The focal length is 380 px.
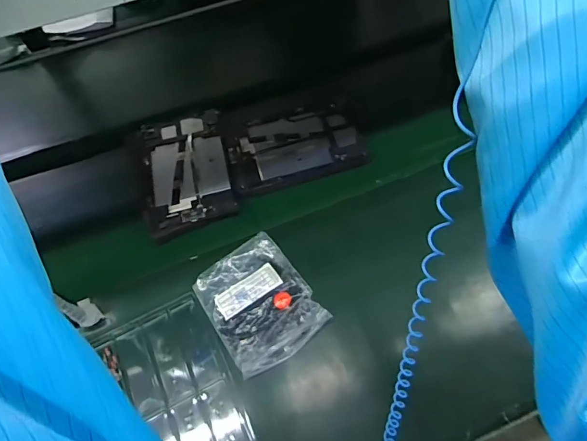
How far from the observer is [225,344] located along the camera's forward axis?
0.55m

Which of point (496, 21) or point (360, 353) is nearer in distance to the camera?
point (496, 21)

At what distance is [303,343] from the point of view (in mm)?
534

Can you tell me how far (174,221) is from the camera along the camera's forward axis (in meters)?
0.64

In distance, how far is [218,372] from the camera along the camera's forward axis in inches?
20.86

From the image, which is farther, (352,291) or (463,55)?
(352,291)

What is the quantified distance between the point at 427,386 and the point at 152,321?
40.1 centimetres

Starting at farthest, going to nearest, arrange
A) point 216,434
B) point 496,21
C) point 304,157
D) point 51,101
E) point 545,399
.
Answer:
point 51,101 > point 304,157 > point 216,434 > point 545,399 > point 496,21

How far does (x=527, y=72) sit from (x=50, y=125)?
3.674 ft

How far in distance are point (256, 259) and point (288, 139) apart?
253 millimetres

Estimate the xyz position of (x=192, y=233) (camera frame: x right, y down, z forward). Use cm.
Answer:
(-16.8, 2.1, 63.4)

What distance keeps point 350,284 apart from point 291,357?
0.13m

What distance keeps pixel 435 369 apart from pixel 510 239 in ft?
1.16

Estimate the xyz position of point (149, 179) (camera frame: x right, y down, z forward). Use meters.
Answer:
(-0.260, -0.074, 0.698)

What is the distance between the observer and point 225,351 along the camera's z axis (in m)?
0.54

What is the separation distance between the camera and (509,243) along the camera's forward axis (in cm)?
19.9

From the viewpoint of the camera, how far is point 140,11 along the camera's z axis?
37.38 inches

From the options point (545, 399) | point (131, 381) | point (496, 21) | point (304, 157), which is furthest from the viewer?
point (304, 157)

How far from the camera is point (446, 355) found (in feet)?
1.60

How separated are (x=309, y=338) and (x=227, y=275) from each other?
154 millimetres

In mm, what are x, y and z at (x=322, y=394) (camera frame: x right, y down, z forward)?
(39, 232, 507)

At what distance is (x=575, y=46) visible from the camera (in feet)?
0.48
